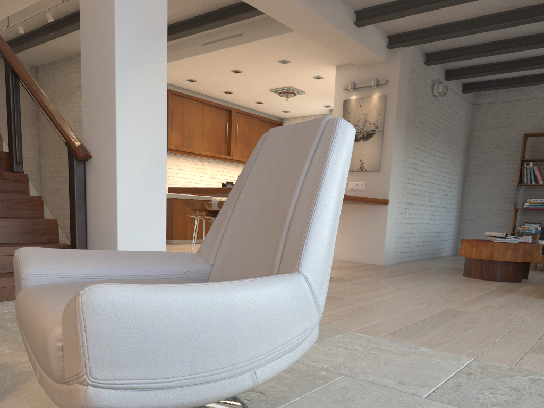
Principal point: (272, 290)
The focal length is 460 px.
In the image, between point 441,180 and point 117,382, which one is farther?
point 441,180

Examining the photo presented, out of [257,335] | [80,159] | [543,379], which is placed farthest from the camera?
[80,159]

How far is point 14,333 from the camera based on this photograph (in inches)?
94.9

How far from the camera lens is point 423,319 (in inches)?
126

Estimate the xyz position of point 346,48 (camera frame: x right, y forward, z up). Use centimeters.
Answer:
(93, 582, 304)

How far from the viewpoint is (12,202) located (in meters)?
3.81

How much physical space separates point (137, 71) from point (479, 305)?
319cm

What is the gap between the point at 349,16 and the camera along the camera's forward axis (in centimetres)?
536

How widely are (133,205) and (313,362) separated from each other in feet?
6.63

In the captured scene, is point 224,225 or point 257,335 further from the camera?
point 224,225

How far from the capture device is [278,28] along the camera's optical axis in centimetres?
566

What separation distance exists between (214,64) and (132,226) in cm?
449

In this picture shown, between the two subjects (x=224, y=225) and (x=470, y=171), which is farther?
(x=470, y=171)

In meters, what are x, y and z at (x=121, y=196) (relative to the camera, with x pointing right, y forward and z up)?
(-1.09, 3.36, 0.68)

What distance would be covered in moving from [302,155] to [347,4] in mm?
4744

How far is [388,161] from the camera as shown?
640 cm

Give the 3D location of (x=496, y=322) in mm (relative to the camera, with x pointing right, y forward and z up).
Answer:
(1543, 3177, -222)

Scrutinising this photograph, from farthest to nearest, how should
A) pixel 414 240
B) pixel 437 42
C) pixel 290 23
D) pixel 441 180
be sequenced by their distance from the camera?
pixel 441 180 > pixel 414 240 > pixel 437 42 > pixel 290 23

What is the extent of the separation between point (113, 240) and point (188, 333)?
2.69 meters

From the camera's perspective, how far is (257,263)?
1.55 metres

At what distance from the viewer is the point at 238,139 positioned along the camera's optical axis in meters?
9.69

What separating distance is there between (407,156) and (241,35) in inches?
112

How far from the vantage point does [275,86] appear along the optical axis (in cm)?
801
